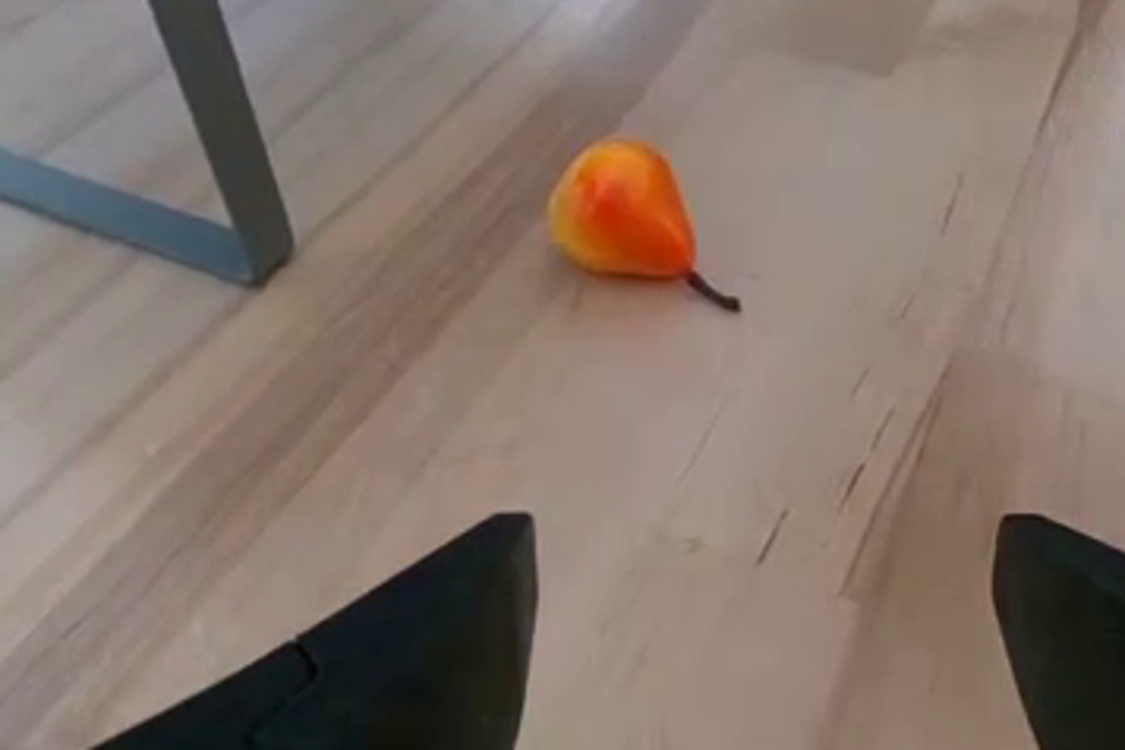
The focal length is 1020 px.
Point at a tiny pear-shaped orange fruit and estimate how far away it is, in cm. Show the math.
Position in the image: (619, 222)
Edge pixels: (638, 274), (670, 165)
Span in pixels = sqrt((670 - 638)**2 + (274 - 165)**2) = 114 px
Physical span ~ 2.7 cm
Distance from the camera = focal length * physical span / span in pixels = 1020 * 2.7 / 114 = 24.2 cm
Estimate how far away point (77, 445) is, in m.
0.22
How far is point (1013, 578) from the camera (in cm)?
10.2
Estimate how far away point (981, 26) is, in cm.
33.3
